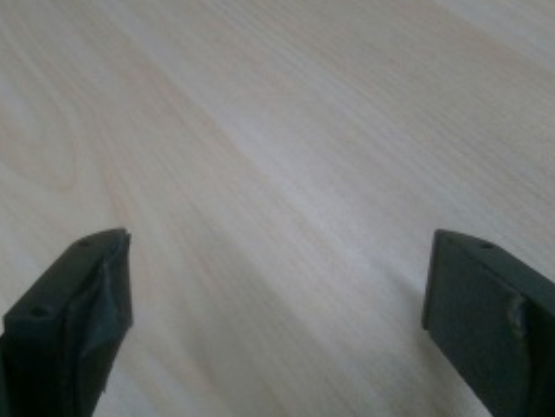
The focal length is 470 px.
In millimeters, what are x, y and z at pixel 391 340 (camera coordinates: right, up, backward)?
(27, -32, -115)

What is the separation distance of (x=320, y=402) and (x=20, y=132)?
0.128 m

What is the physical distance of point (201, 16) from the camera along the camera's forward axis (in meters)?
0.168

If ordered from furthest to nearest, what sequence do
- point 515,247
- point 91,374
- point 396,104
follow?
point 396,104, point 515,247, point 91,374

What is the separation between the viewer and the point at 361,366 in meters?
0.113

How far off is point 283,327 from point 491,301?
54 millimetres

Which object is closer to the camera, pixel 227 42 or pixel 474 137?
pixel 474 137

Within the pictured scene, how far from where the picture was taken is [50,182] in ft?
0.470

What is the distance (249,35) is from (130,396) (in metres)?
0.120

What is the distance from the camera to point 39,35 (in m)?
0.172

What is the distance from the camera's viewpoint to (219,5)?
0.169m

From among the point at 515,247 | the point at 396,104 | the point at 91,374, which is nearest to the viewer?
the point at 91,374

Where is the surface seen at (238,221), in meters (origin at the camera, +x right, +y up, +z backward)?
(-0.011, -0.004, -0.132)

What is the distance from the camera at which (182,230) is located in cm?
13.2

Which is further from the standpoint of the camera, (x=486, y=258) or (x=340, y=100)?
(x=340, y=100)

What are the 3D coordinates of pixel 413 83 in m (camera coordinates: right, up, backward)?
(0.041, 0.038, -0.147)

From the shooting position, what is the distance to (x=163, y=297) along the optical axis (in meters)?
0.124

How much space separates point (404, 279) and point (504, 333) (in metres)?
0.046

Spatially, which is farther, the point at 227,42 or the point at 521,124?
the point at 227,42

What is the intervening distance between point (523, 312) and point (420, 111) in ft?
0.273

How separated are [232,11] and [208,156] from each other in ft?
0.195

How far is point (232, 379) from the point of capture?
0.373 ft

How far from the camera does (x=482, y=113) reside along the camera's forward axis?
14.0 centimetres
